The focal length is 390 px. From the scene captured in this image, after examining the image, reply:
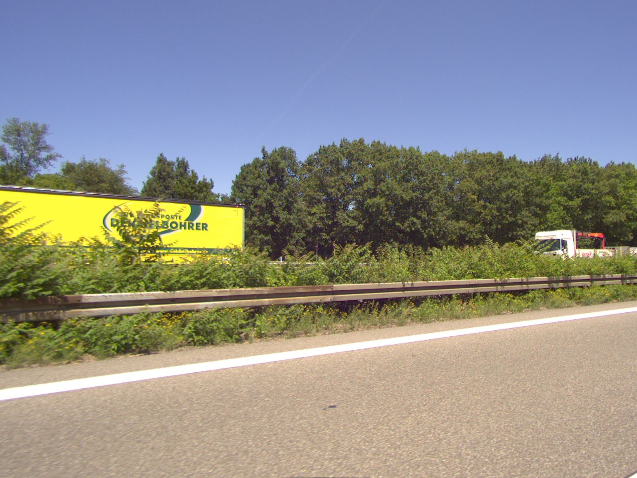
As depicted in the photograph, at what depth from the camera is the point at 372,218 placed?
6254 cm

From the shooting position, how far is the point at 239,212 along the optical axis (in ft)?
63.6

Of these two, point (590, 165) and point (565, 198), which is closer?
point (565, 198)

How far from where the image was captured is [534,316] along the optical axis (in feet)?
26.2

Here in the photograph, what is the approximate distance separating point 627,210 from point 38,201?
78.4 m

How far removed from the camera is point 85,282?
18.1ft

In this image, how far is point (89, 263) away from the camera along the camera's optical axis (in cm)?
609

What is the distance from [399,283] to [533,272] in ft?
16.2

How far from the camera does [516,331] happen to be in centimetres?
671

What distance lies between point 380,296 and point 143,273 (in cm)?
516

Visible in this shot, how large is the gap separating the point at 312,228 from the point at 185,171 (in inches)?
878

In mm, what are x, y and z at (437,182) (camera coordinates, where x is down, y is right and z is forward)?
(-8229, 18028, 59130)

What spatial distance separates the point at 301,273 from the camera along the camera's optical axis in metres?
7.18

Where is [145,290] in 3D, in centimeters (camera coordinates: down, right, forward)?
(73, -254, 579)

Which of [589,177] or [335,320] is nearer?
[335,320]

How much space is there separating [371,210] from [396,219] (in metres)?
3.92

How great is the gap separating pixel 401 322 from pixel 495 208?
58.4 metres

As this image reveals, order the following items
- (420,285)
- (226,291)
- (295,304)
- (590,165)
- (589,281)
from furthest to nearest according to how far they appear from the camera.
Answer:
(590,165) > (589,281) > (420,285) > (295,304) > (226,291)

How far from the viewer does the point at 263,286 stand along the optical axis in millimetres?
6620

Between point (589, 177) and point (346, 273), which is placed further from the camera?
point (589, 177)

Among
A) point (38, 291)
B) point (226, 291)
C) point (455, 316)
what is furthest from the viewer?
point (455, 316)

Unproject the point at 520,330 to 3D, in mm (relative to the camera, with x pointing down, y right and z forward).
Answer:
(1538, 3536, 6787)

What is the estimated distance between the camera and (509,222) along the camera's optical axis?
59145mm
